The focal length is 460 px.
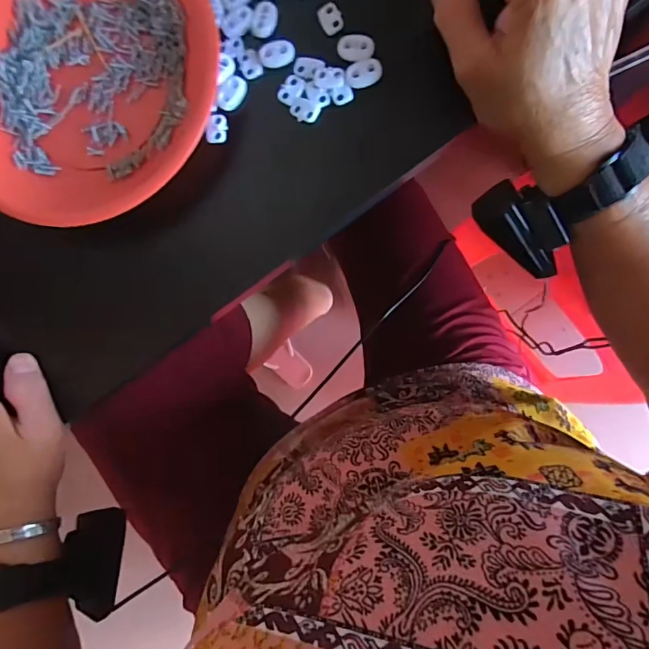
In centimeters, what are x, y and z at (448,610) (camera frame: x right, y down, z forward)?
(4.7, 10.7, 17.2)

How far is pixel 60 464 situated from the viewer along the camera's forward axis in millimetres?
313

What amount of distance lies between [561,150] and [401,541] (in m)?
0.226

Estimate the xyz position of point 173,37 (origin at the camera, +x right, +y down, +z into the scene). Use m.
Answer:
(-0.099, -0.188, 0.296)

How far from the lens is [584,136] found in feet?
0.848

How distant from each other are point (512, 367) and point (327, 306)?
358 mm

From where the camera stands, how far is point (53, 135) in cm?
31.6

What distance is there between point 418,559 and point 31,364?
0.896ft

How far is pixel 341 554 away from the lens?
207 mm

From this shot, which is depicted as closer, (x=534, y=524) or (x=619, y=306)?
(x=534, y=524)

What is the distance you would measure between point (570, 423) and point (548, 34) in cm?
28.9

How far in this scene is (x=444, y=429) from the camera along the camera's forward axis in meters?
0.287

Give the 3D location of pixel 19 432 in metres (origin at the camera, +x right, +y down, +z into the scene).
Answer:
(-0.192, 0.068, 0.284)

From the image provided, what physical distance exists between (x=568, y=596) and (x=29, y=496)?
304 millimetres

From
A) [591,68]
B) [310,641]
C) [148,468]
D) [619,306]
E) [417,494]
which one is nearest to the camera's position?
[310,641]

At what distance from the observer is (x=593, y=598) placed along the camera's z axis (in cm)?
15.6

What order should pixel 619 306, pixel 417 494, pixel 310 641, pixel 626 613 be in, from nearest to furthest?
pixel 626 613 → pixel 310 641 → pixel 417 494 → pixel 619 306

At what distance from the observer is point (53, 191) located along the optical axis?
30.8cm

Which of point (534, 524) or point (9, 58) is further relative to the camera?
point (9, 58)

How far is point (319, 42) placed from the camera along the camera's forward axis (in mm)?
291

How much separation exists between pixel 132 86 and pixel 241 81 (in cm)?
7.7

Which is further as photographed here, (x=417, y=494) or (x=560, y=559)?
(x=417, y=494)

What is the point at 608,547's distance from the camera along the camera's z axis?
17.1cm
